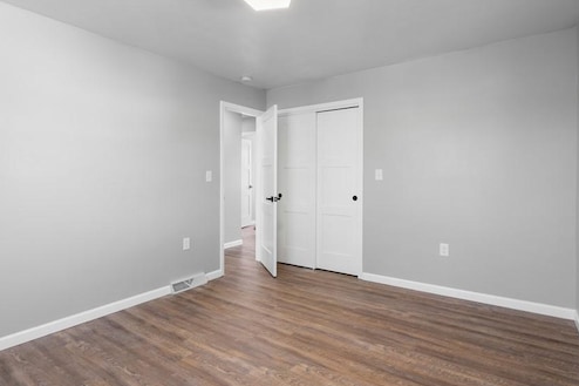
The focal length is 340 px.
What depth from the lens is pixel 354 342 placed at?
2676mm

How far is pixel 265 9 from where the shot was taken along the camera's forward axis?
2302 millimetres

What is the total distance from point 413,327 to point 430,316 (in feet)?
1.13

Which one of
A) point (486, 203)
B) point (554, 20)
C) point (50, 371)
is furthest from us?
point (486, 203)

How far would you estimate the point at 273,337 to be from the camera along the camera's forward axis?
2.73 metres

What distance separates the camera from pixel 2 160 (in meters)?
2.37

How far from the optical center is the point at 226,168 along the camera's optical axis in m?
6.05

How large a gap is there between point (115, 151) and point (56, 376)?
1793 mm

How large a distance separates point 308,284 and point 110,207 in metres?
2.29

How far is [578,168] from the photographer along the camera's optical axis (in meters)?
3.00

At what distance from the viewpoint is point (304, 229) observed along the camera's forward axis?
4.78 metres

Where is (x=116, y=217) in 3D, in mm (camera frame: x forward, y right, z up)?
(3123, -1605, -223)

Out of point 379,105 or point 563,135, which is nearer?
point 563,135

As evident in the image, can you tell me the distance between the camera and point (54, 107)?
2.63 meters

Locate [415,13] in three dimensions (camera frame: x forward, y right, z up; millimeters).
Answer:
(2653, 971, 1394)

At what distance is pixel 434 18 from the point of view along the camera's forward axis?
274 cm

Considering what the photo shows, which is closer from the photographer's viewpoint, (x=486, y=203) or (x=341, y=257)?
(x=486, y=203)

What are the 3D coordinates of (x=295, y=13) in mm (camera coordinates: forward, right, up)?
(2610, 46, 1396)

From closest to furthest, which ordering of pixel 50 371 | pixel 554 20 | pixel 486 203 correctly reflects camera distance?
pixel 50 371 < pixel 554 20 < pixel 486 203

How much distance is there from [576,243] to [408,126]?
180 centimetres

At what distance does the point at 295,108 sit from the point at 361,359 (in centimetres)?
325

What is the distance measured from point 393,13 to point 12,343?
3770 millimetres

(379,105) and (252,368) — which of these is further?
(379,105)
